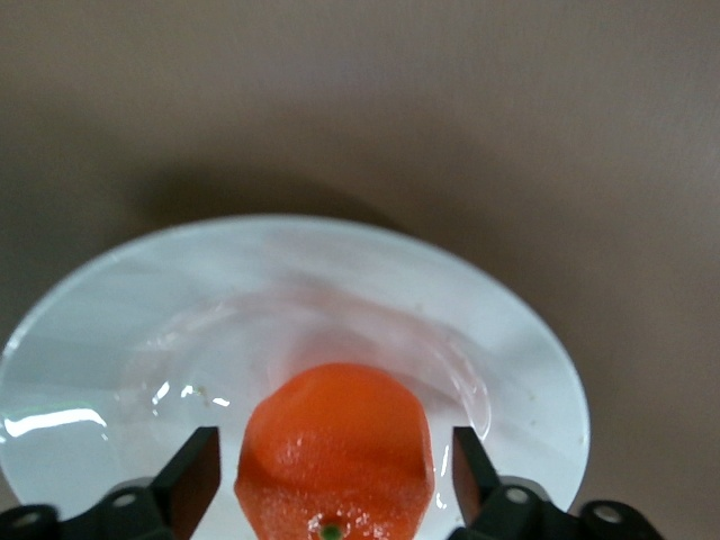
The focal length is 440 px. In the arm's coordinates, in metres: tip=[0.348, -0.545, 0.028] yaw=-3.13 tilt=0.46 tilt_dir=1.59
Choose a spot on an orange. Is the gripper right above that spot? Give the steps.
Orange: at (335, 451)
Where the gripper would land: (339, 380)
Gap right in the picture: about 0.002 m
Gap up in the picture: about 0.022 m (measured in the arm's xy plane; from this camera angle, the point appears below the landing spot)
Picture right, in the arm's axes = (cos(yaw), sin(yaw)) = (cos(-3.13), sin(-3.13)) = (-1.000, -0.012)
Picture up, in the arm's axes = (-sin(yaw), cos(yaw)) = (0.012, -1.000)
Move = gap right * picture right + gap up * picture up = 0.002 * (-1.000, -0.012) + 0.022 * (0.012, -1.000) = (-0.002, -0.022) m
Goal = tip + move = (0.348, -0.545) + (-0.002, -0.022) = (0.346, -0.567) m
Distance to move = sqrt((-0.002)^2 + (-0.022)^2) = 0.022 m
Lined up (within 0.02 m)? 0.022 >= 0.02, so no
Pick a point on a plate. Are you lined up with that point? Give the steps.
Plate: at (136, 327)
Where the gripper would land: (339, 380)
Gap right in the picture: about -0.070 m
Gap up in the picture: about 0.043 m
Picture right, in the arm's axes = (cos(yaw), sin(yaw)) = (cos(-3.13), sin(-3.13)) = (-1.000, -0.012)
Picture up, in the arm's axes = (-sin(yaw), cos(yaw)) = (0.012, -1.000)
Move = gap right * picture right + gap up * picture up = -0.070 * (-1.000, -0.012) + 0.043 * (0.012, -1.000) = (0.071, -0.042) m
Goal = tip + move = (0.348, -0.545) + (0.071, -0.042) = (0.419, -0.587) m
Distance to move = sqrt(0.071^2 + (-0.042)^2) = 0.082 m
Lined up (within 0.02 m)? 0.082 >= 0.02, so no
